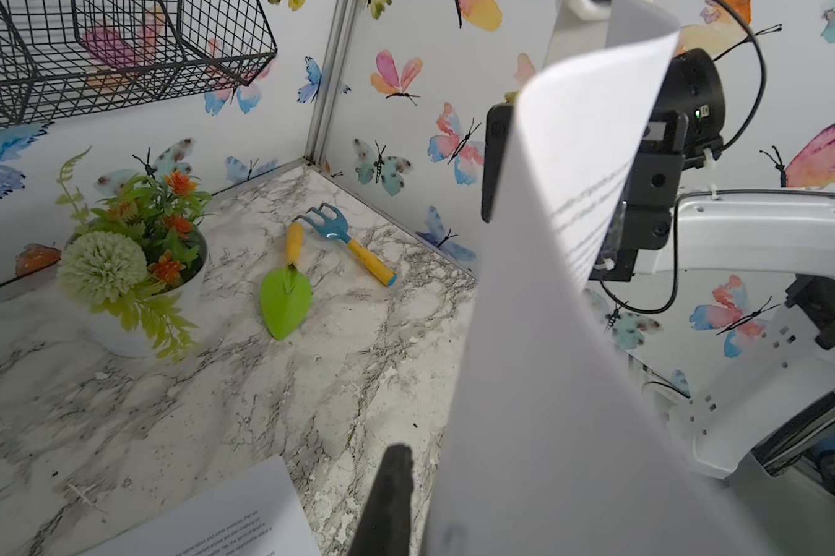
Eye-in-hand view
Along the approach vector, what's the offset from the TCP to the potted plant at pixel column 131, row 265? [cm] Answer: The potted plant at pixel column 131, row 265: 26.1 cm.
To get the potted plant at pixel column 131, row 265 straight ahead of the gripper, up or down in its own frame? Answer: Shift down.
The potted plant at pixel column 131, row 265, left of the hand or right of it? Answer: Left, judging by the image.
